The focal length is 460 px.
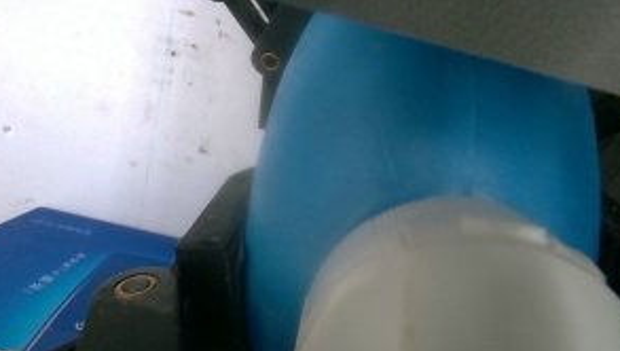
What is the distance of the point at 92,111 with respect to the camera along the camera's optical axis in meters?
0.38

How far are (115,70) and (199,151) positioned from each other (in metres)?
0.09

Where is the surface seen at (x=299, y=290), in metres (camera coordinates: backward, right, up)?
(-0.071, -0.001, -0.018)

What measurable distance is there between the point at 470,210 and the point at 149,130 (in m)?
0.35

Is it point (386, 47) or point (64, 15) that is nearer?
point (386, 47)

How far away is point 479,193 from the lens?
0.06 m

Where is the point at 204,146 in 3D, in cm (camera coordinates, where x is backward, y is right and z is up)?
(-37.2, -8.2, 2.3)

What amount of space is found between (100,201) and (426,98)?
0.38m

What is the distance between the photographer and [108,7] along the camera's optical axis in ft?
1.16

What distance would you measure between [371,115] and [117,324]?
0.05 meters

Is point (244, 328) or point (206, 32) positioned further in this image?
point (206, 32)

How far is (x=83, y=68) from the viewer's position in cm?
36.7

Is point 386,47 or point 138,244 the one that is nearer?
point 386,47

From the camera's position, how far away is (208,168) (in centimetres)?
37.7

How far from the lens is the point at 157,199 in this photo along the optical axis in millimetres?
388

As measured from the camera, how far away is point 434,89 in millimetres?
66

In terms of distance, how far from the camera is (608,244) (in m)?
0.08

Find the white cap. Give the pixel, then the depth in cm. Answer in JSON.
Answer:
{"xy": [468, 326], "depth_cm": 4.9}
